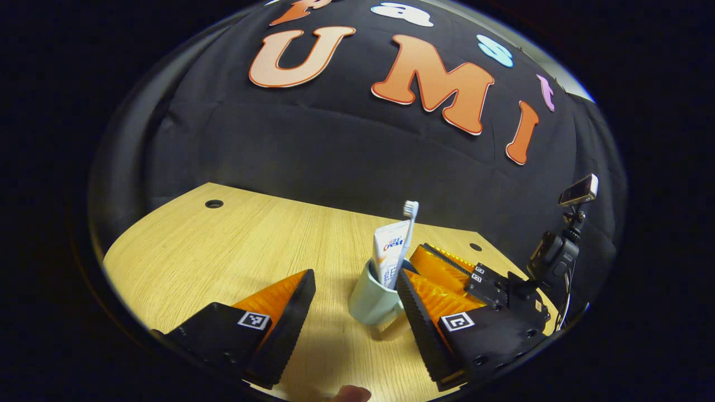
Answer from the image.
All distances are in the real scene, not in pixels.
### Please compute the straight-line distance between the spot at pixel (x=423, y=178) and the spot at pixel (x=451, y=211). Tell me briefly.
It comes to 8.2 inches.

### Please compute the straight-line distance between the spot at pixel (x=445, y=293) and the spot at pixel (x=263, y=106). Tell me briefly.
It comes to 24.2 inches.

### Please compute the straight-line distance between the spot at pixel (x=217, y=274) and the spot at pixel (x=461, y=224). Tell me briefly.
It comes to 31.4 inches.

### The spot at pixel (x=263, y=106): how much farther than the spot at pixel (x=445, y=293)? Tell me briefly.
Looks like 12.3 inches.

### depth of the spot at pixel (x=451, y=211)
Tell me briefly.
The depth is 24.2 inches.

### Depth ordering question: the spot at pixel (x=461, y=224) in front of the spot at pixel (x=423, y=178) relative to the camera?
no

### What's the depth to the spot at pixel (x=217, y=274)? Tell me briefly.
Looks like 8.0 inches.

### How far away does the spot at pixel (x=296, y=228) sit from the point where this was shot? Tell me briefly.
The depth is 16.7 inches.

